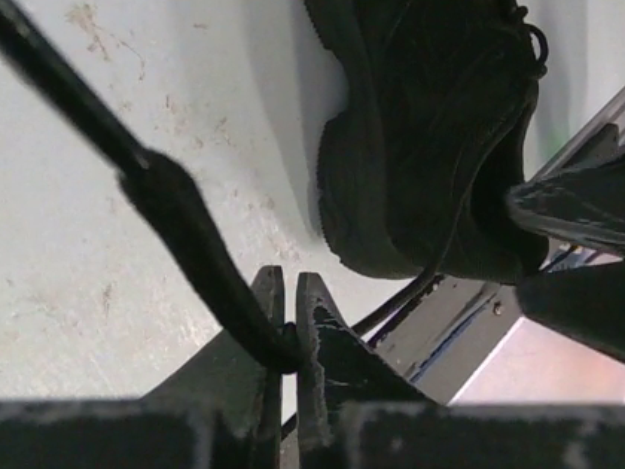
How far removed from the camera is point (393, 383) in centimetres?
8.3

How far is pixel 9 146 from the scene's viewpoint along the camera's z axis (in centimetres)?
24.1

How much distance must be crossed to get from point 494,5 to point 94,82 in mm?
180

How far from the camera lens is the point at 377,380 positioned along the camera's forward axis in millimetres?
84

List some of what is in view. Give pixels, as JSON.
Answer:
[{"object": "thin black lace", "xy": [460, 204]}]

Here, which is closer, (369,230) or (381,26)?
(381,26)

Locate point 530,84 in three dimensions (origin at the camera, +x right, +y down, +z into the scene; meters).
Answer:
(0.101, -0.070, 0.294)

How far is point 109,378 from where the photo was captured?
0.993ft

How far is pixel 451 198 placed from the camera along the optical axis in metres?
0.311

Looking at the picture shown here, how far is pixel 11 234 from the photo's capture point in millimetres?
251

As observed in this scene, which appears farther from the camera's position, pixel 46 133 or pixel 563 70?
pixel 563 70

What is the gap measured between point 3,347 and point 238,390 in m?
0.219

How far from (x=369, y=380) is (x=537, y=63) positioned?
256mm

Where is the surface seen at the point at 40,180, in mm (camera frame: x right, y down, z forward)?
(-109, -22, 253)

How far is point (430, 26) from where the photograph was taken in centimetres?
28.5

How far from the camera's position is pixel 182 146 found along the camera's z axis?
11.63 inches

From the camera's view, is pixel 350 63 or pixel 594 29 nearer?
pixel 350 63

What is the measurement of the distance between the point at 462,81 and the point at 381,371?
228 millimetres
